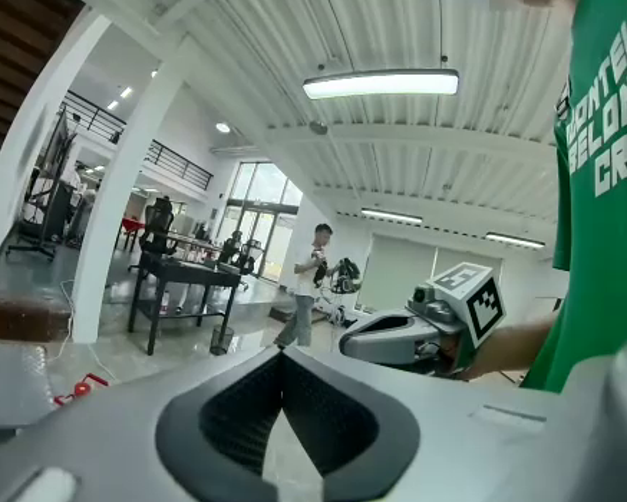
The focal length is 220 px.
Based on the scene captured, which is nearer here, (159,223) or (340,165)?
(159,223)

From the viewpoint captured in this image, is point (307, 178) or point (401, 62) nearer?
point (401, 62)

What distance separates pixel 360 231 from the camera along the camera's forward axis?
5.27 metres

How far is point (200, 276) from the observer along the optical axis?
1.86 metres

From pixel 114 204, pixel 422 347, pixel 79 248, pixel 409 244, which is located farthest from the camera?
pixel 409 244

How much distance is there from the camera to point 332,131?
240.8 centimetres

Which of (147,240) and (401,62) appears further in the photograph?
(147,240)

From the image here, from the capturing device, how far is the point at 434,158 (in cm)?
257.9

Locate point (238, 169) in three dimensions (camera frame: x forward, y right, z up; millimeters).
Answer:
(6044, -2217, 2471)

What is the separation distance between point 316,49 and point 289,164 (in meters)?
2.09

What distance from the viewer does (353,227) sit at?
5.31 meters

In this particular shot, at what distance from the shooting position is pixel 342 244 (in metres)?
5.39

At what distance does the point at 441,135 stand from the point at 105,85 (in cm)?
868.4

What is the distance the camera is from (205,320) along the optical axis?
276.3 cm

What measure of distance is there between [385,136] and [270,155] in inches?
65.18

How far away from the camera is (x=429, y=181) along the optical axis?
10.306 ft

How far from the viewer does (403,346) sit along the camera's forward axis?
0.22 metres

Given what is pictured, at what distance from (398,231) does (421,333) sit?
5.26m

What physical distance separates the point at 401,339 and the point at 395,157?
3.10m

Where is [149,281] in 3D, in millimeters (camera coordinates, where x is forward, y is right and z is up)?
(2554, -2303, -463)

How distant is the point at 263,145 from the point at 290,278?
330.9 cm

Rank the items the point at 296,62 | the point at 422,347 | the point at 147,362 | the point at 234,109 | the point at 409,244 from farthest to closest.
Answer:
the point at 409,244
the point at 234,109
the point at 296,62
the point at 147,362
the point at 422,347

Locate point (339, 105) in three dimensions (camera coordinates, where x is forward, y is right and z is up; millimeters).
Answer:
(2066, 313, 1548)
